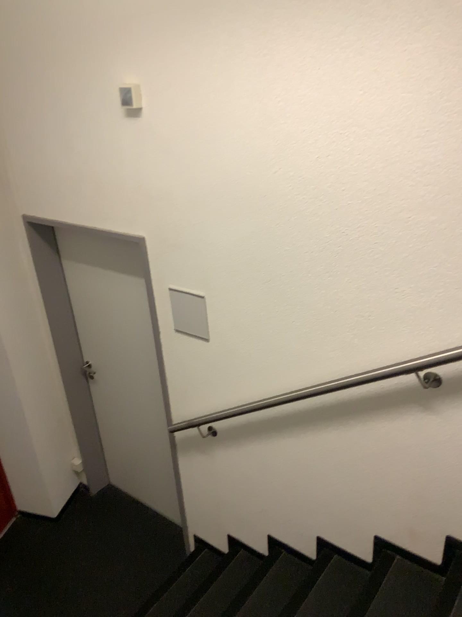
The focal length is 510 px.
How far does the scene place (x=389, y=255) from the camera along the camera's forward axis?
160cm

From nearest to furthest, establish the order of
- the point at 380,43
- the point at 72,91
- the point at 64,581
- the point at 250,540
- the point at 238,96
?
the point at 380,43 < the point at 238,96 < the point at 72,91 < the point at 250,540 < the point at 64,581

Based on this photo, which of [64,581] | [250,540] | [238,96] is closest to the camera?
[238,96]

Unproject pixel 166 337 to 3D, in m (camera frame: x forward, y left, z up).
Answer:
(2.44, 0.31, -0.17)

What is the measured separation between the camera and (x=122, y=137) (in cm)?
214

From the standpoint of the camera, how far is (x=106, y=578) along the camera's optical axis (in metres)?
2.98

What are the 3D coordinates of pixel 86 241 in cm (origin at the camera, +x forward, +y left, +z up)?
(283, 80, 34)

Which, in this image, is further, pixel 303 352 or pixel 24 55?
pixel 24 55

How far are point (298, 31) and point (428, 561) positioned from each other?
75.8 inches

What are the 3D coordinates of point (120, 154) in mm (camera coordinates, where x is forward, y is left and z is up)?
(2184, 470, 631)

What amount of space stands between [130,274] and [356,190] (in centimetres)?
145

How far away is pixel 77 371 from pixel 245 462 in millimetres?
1391

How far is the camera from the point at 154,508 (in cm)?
340

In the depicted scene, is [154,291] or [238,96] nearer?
[238,96]

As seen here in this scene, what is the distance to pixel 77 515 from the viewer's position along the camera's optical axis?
344 centimetres

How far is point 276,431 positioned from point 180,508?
3.51 feet

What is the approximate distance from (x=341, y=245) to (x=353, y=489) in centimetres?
103

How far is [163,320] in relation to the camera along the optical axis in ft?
7.85

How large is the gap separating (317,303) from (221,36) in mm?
963

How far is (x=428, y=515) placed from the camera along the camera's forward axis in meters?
1.89

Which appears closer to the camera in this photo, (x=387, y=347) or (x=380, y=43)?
(x=380, y=43)

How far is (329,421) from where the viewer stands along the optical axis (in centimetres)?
203

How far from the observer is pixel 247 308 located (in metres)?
2.06
